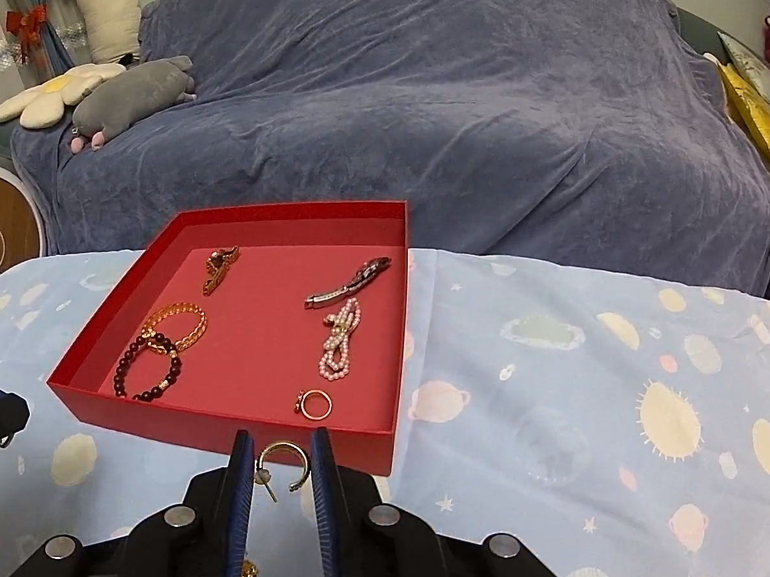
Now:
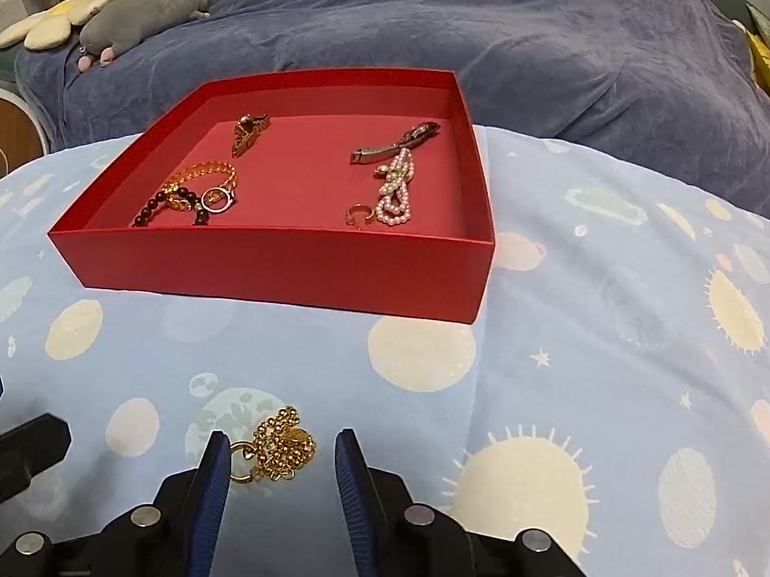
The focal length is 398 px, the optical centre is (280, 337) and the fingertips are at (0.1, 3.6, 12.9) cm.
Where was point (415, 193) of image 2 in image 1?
[355, 345]
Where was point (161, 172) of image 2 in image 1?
[140, 311]
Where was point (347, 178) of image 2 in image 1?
[300, 324]
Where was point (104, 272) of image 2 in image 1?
[95, 417]
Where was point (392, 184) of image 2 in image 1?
[335, 340]
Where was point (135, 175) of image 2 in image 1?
[115, 322]
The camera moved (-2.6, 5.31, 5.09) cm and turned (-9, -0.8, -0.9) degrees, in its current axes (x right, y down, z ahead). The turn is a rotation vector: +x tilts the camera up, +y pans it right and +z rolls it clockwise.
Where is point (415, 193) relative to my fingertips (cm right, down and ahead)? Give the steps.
In image 1: (355, 345)
Lens distortion: too large to triangulate
Depth by eye ~ 23.7 cm
Right of the camera ~ 8.8 cm
Down from the camera ~ -9.3 cm
Offset = (right, down, depth) - fingertips = (8.8, -9.3, 23.7) - (0.1, 3.6, 12.9) = (8.7, -12.9, 10.8) cm
Is that point where the fingertips would close? no
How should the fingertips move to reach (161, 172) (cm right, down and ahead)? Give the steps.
In image 1: (140, 311)
Lens distortion: too large to triangulate
Depth by eye ~ 30.2 cm
Right of the camera ~ -10.0 cm
Down from the camera ~ -13.8 cm
Offset = (right, down, depth) - fingertips = (-10.0, -13.8, 30.2) - (0.1, 3.6, 12.9) = (-10.1, -17.4, 17.3) cm
Is that point where the fingertips would close? no
